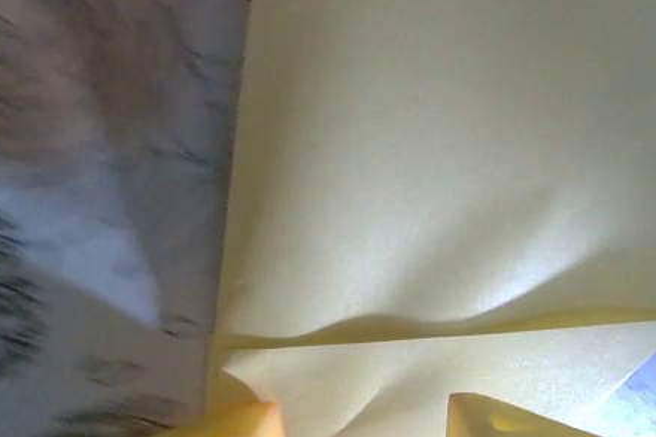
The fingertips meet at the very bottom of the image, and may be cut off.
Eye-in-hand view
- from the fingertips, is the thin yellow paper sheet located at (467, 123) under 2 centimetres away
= no
